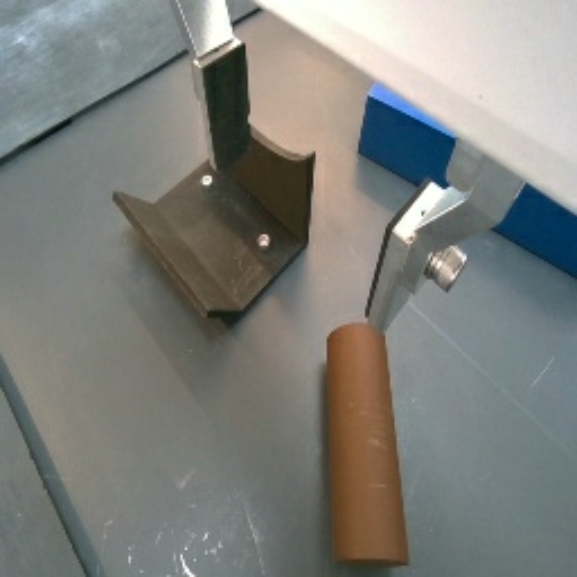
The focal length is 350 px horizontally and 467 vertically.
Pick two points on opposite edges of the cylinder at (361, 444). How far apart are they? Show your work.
True size ≈ 3.7 cm
Edges: (330, 445), (396, 443)
Size in pixels = √((396 - 330)² + (445 - 443)²) = 66 px
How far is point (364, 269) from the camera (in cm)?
29.5
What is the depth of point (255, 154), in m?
0.29
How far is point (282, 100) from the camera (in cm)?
39.4
